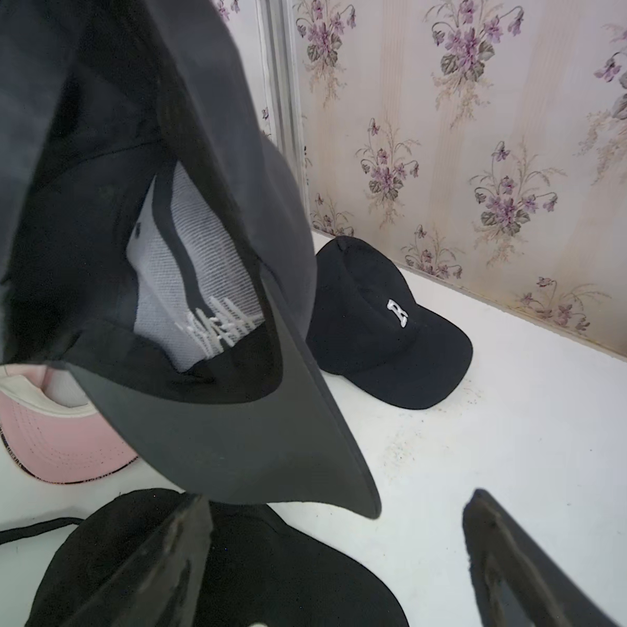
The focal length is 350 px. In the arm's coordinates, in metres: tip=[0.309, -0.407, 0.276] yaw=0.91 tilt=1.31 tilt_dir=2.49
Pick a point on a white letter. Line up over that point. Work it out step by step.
White letter: pixel (400, 315)
Going straight down, the gripper lands: below the picture
Error right in the picture ≈ 0.072 m
Error up in the picture ≈ 0.292 m
Picture right, in the arm's axes = (cos(yaw), sin(yaw)) = (cos(0.91), sin(0.91)) = (0.614, 0.790)
Picture up, in the arm's axes = (-sin(yaw), cos(yaw)) = (-0.790, 0.614)
Move = error right × picture right + error up × picture up = 0.072 × (0.614, 0.790) + 0.292 × (-0.790, 0.614) = (-0.186, 0.236) m
New position = tip + move = (0.309, -0.407) + (-0.186, 0.236) = (0.123, -0.171) m
Length of the move = √((-0.186)² + 0.236²) = 0.300 m
Lined up already (within 0.02 m)? 0.300 ≥ 0.02, so no
